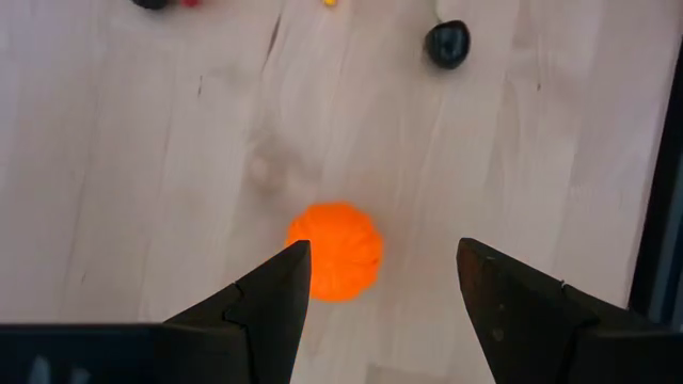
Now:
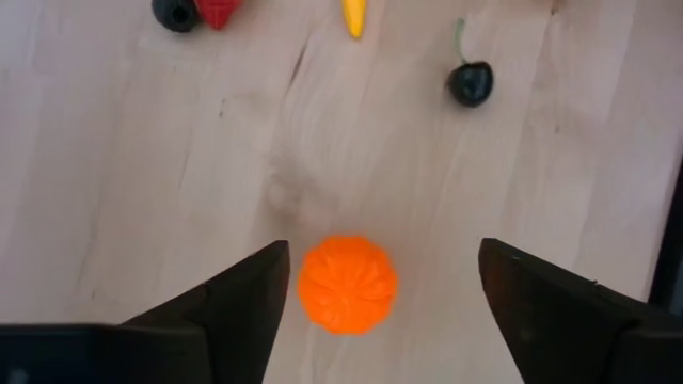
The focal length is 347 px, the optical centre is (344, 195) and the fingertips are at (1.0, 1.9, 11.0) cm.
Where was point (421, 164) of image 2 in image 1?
[402, 130]
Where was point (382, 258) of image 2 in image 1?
[367, 222]
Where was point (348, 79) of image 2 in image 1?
[325, 48]
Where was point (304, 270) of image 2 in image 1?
[289, 240]
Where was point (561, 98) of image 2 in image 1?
[541, 53]
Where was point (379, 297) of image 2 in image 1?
[365, 261]
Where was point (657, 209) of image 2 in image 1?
[644, 162]
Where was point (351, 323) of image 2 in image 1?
[338, 290]
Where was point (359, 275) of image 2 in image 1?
[344, 241]
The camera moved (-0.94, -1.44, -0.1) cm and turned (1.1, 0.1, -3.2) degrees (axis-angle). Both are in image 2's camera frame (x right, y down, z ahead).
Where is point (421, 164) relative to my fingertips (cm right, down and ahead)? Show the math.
Match in image 1: (402, 130)
Lens distortion: small
Without the rotation = (402, 130) rotated by (-1.1, -0.1, 3.2) degrees = (405, 140)
Parallax in y = 140 - 164 = -24 px
Pixels from centre = 140 - 195 = -55 px
Depth = (focal length * move down - pixels from centre * move ahead) / parallax = (347 * (-1.44) - (-55) * (-0.1)) / (-24) = (-499.68 - 5.5) / (-24) = -505.18 / (-24) = 21.0 cm
Right of the camera = (x - centre x) * depth / focal length = (421 - 344) * 21.0 / 347 = 4.7 cm
Down from the camera = (y - centre y) * depth / focal length = (164 - 195) * 21.0 / 347 = -1.9 cm
From the fingertips = (right, down, depth) - fingertips = (4.7, -1.9, 21.0) - (1.0, 1.9, 11.0) = (3.7, -3.8, 10.0) cm
Would the fingertips close on that exact spot? no
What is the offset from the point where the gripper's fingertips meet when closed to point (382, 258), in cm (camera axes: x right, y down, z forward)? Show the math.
Match in image 1: (367, 222)
Lens distortion: small
Without the rotation = (367, 222) rotated by (-1.1, -0.1, 3.2) degrees = (365, 230)
Parallax in y = 230 - 258 = -28 px
Pixels from centre = 230 - 195 = 35 px
Depth = (focal length * move down - pixels from centre * move ahead) / parallax = (347 * (-1.44) - 35 * (-0.1)) / (-28) = (-499.68 - (-3.5)) / (-28) = -496.18 / (-28) = 17.7 cm
Right of the camera = (x - centre x) * depth / focal length = (382 - 344) * 17.7 / 347 = 1.9 cm
Down from the camera = (y - centre y) * depth / focal length = (258 - 195) * 17.7 / 347 = 3.2 cm
From the fingertips = (right, down, depth) - fingertips = (1.9, 3.2, 17.7) - (1.0, 1.9, 11.0) = (0.9, 1.3, 6.7) cm
Would the fingertips close on that exact spot? no
